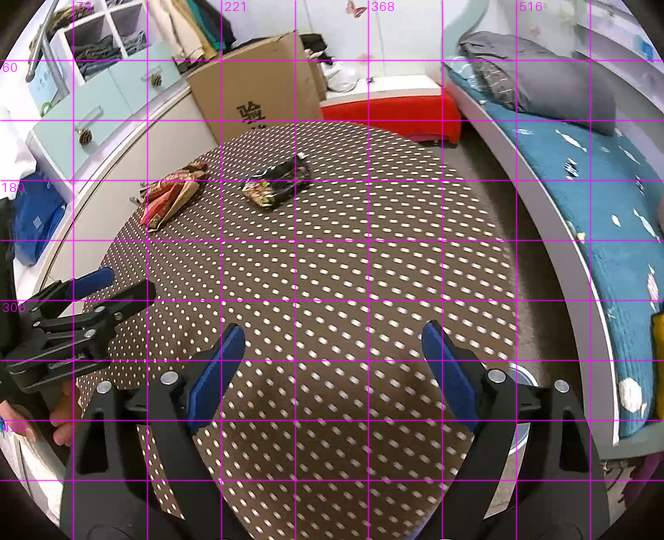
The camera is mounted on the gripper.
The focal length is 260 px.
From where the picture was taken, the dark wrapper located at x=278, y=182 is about 265 millimeters away.
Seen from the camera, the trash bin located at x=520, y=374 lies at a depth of 457 millimeters.
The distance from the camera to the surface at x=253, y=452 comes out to 133 millimeters.
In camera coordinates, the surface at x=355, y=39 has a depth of 1112 millimeters.
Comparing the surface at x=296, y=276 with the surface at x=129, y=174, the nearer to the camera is the surface at x=296, y=276.
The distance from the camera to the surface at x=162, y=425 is 47 millimeters.
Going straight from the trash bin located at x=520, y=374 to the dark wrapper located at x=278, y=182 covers 666 millimeters.
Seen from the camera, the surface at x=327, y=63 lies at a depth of 1127 millimeters.
